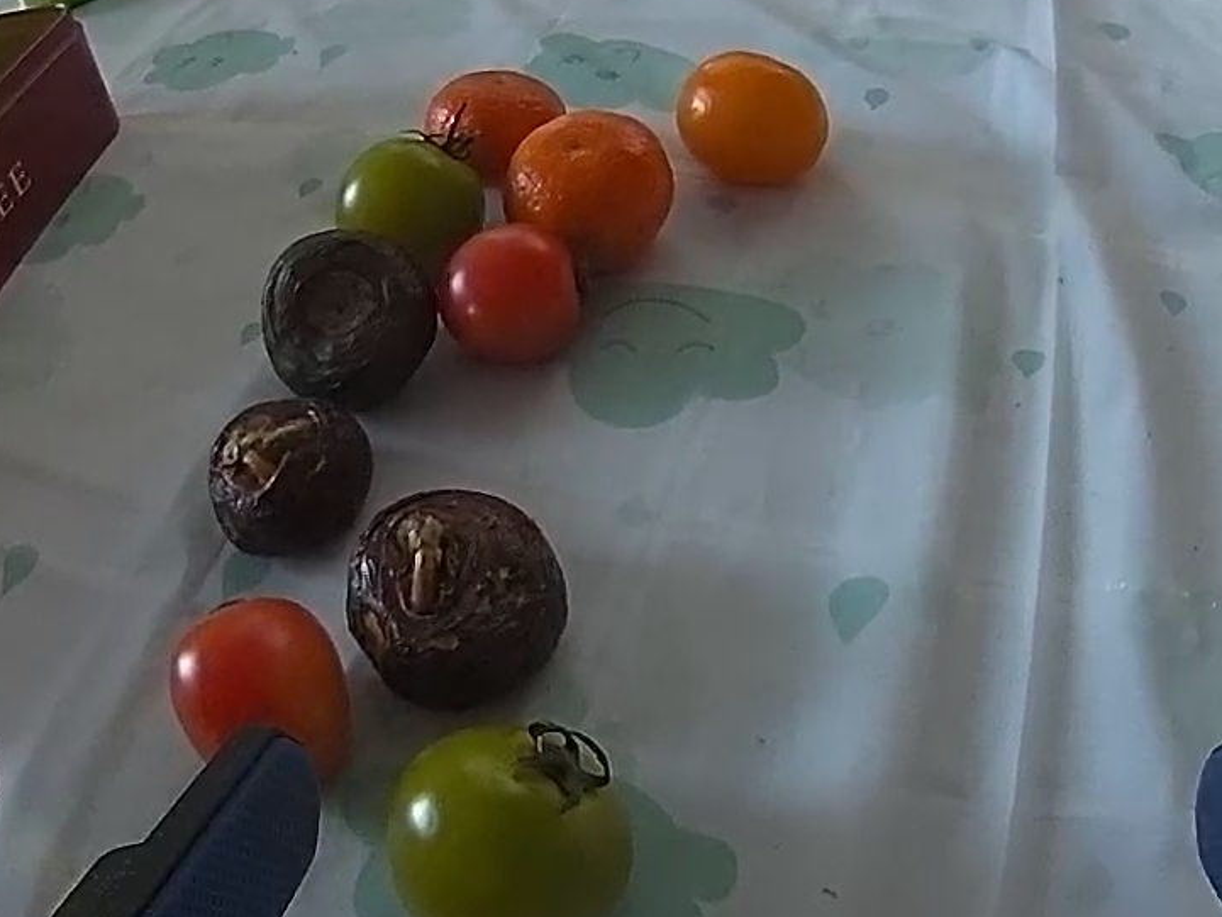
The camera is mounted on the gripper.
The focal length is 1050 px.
[request] Turn the image a quarter turn anticlockwise: which of the green tomato at (509, 848) or the small red tomato at (509, 297) is then nearer the right-hand edge?
1: the small red tomato 2: the green tomato
[reply] 2
[request] Suppose you list the objects from nearest to farthest relative to the camera. Is the green tomato at (509, 848) listed earlier than the small red tomato at (509, 297)?
1: yes 2: no
[reply] 1
[request] Which would a tape measure from the camera show a smaller reading for, the small red tomato at (509, 297) or the green tomato at (509, 848)?
1: the small red tomato 2: the green tomato
[reply] 2
